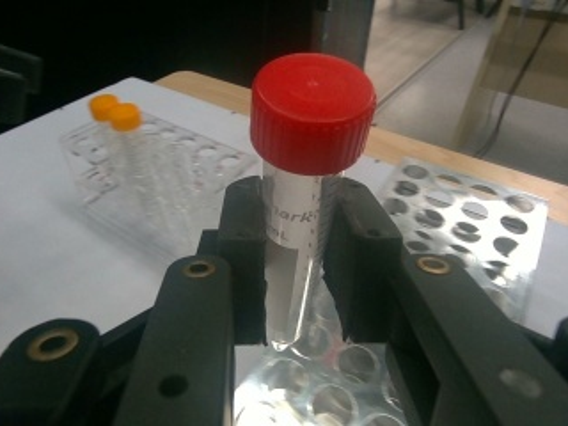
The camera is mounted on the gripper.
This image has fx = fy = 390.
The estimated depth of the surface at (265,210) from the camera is 87 millimetres.
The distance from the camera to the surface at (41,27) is 754 millimetres.
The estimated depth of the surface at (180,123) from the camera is 485 millimetres.
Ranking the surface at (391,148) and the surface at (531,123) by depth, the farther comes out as the surface at (531,123).
